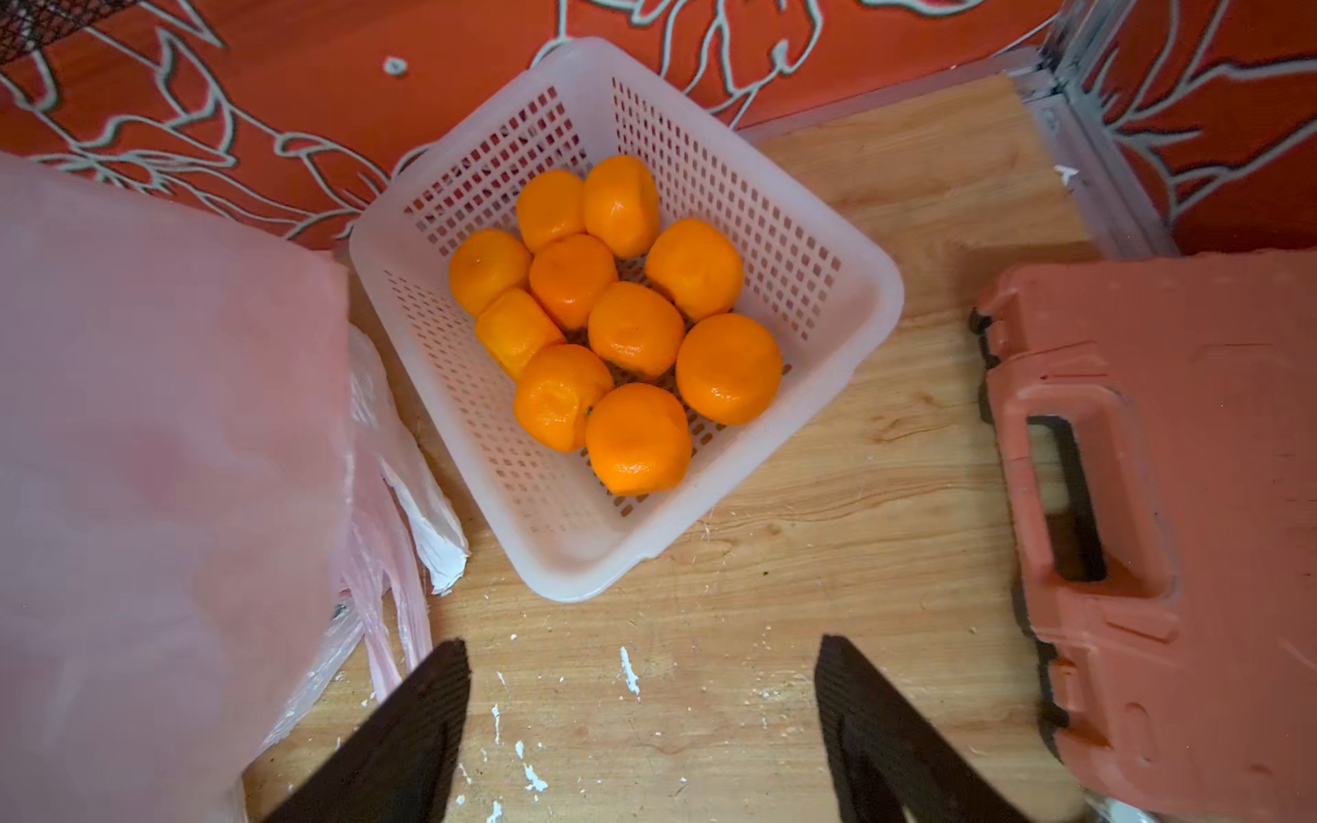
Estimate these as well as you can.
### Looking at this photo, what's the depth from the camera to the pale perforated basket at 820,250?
The camera is 29 centimetres from the pale perforated basket at 820,250.

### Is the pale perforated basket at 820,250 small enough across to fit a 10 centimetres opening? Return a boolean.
false

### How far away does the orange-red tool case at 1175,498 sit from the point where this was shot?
Around 24 centimetres.

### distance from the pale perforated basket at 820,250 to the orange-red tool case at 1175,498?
The distance is about 22 centimetres.

